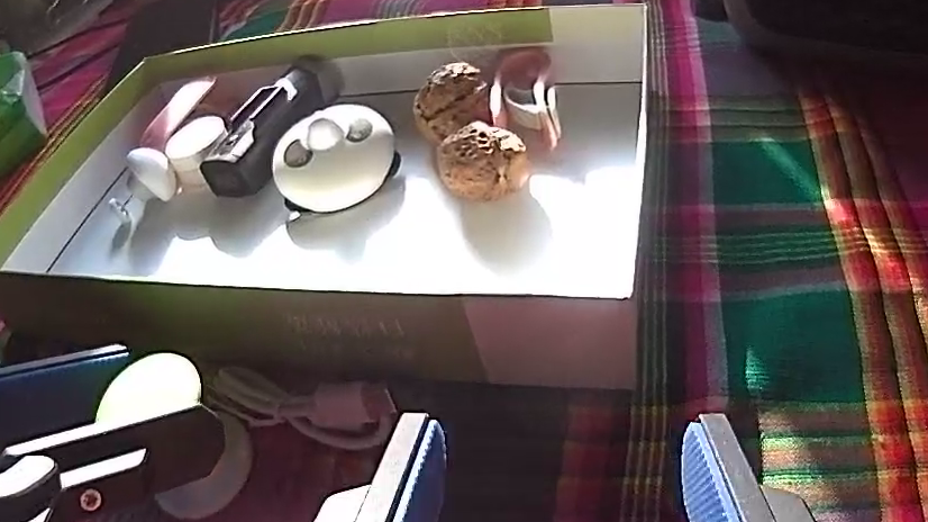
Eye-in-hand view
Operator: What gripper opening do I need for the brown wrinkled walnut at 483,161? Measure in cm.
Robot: 2.9 centimeters.
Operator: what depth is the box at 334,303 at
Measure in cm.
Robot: 15.8 centimeters.
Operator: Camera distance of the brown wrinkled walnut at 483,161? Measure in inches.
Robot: 8.3 inches.
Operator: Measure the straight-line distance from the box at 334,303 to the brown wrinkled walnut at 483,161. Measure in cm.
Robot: 7.3 centimeters.
